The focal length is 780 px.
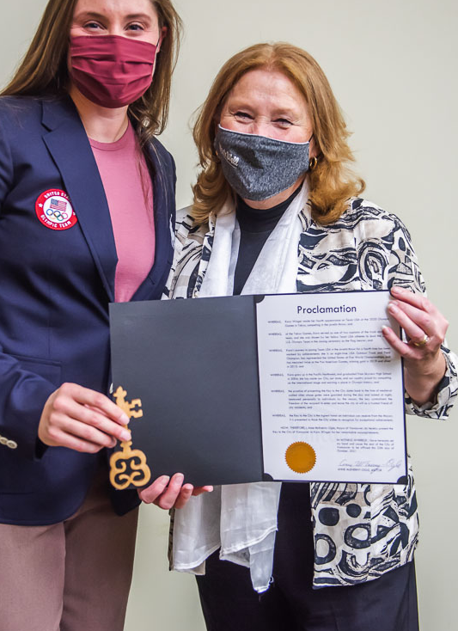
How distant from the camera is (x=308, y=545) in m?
1.39

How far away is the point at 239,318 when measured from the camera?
1.25 meters

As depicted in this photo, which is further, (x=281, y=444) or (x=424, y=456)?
(x=424, y=456)

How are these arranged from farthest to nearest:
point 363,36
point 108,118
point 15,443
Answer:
point 363,36 > point 108,118 > point 15,443

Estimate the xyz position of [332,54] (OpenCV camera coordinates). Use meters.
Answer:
(0.30, -0.77, 2.28)

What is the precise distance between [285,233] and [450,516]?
150 centimetres

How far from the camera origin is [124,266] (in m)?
1.40

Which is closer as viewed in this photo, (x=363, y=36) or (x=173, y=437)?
(x=173, y=437)

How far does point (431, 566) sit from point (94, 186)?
1812mm

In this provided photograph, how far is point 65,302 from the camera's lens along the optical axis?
133 cm

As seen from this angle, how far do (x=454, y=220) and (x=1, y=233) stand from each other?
5.40ft

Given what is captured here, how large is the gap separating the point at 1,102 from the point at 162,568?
135 centimetres

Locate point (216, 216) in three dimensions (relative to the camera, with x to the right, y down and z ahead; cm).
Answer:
(-2, -20, 157)

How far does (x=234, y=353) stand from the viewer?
126cm

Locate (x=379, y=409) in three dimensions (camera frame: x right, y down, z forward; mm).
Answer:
(238, 149, 1245)

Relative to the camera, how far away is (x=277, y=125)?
1.44 metres

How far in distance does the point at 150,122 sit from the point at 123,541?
848 mm

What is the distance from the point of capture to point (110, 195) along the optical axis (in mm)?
1415

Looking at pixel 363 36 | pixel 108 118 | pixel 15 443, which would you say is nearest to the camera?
pixel 15 443

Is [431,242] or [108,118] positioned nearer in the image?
[108,118]

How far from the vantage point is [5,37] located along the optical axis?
5.87 feet

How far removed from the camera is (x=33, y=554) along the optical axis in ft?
4.38

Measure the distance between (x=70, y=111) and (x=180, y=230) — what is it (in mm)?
346
